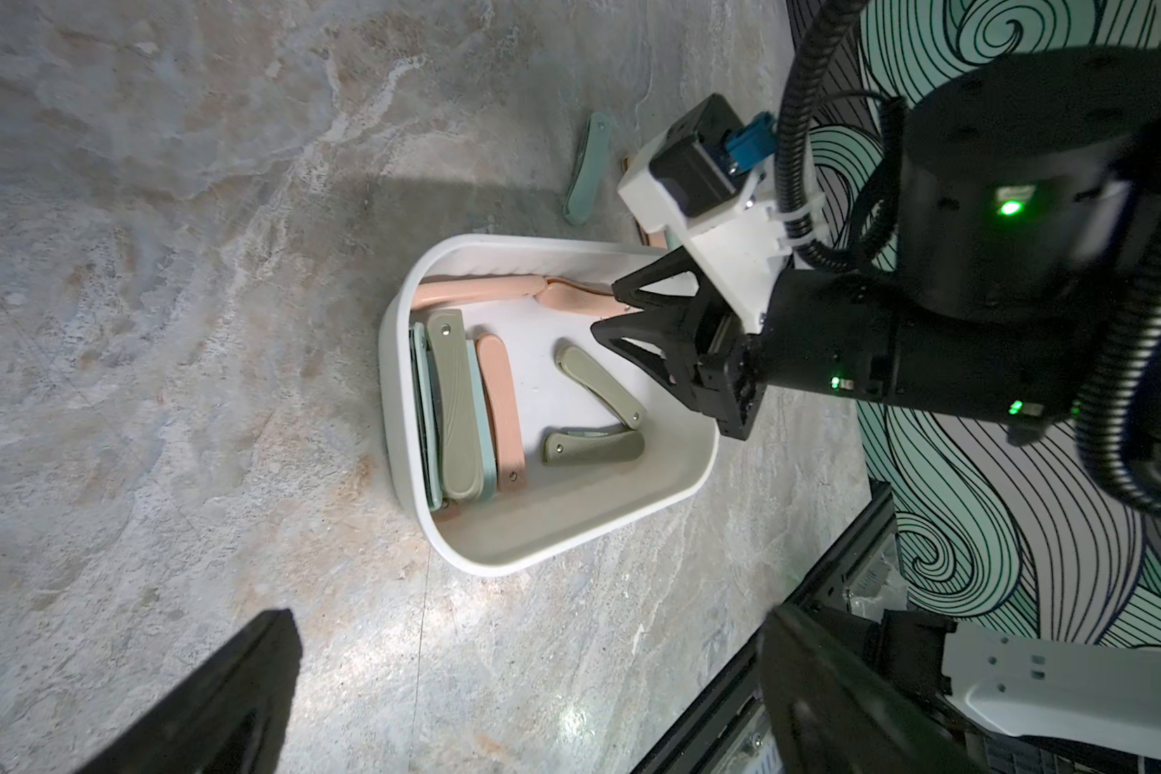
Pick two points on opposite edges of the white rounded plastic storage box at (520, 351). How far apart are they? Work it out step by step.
Physical size ~ 17.4 cm
Opposite edges: (483, 234), (582, 542)
Size in pixels = sqrt((582 - 483)**2 + (542 - 234)**2) = 324 px
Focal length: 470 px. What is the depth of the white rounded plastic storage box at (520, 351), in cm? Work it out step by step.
Distance = focal length * physical size / size in pixels = 470 * 17.4 / 324 = 25.2 cm
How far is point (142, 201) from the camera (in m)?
0.216
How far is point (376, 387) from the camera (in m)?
0.272
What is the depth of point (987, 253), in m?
0.156
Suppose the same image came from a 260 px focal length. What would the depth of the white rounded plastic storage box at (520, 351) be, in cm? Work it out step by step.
Distance = focal length * physical size / size in pixels = 260 * 17.4 / 324 = 14.0 cm
